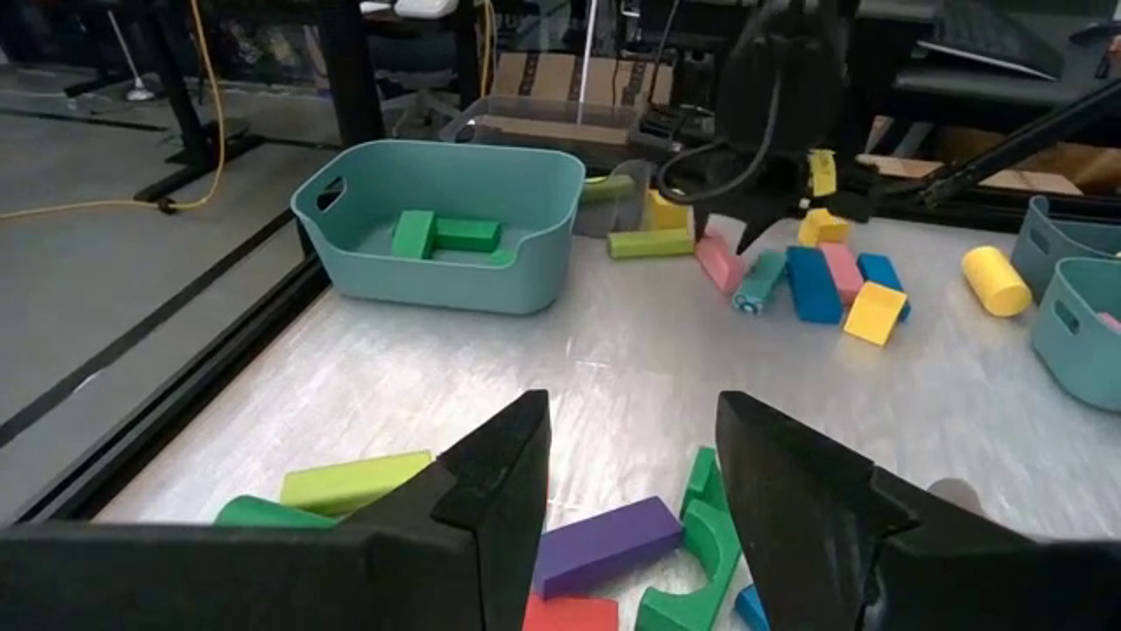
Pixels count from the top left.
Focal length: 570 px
**Question:** Quick check: width of the teal tray @ (508, 184)?
A. 0.20 m
B. 0.05 m
C. 0.10 m
**Answer:** A

**Question:** Which is closer to where the photo was taken from, the teal tray @ (508, 184) or the purple block @ (601, 545)?
A. the purple block
B. the teal tray
**Answer:** A

**Question:** Depth to the green cube block @ (465, 235), please.
A. 1.02 m
B. 0.34 m
C. 0.70 m
D. 0.49 m
**Answer:** D

**Question:** Measure the green cube block @ (465, 235) to the purple block @ (601, 545), straight line.
A. 0.64 m
B. 0.30 m
**Answer:** B

